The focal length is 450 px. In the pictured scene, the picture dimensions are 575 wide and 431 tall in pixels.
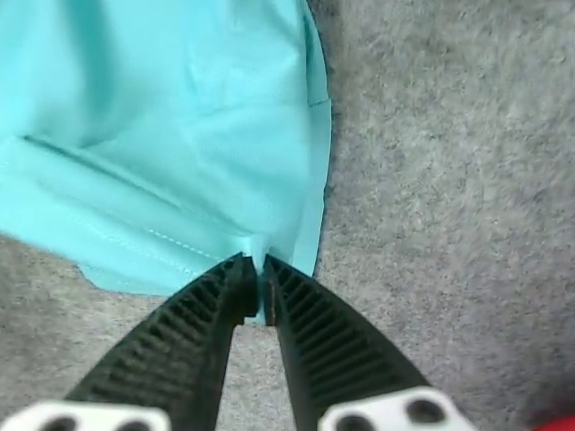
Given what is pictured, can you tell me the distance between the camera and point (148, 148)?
18.6 cm

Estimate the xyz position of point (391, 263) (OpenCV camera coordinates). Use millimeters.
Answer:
(49, 23, 216)

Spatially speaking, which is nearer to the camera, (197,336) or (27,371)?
(197,336)

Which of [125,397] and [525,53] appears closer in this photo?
[125,397]

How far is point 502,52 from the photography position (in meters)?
0.170

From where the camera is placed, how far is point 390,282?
22.1 cm

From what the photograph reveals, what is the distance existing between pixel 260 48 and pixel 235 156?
0.137 ft

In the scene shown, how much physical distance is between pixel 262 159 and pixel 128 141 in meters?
0.057

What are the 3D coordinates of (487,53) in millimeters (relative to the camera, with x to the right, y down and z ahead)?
(75, -61, 170)

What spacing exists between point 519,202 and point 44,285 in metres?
0.233

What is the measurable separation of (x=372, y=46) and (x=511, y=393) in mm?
198

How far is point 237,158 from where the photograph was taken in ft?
0.585

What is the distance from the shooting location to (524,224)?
20.2cm

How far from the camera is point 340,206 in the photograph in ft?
0.671

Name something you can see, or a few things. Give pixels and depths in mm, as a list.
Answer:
- teal cloth (141,97): 180 mm

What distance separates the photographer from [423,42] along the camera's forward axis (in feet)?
0.559

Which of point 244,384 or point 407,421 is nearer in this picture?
point 407,421

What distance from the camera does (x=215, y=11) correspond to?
0.160 meters
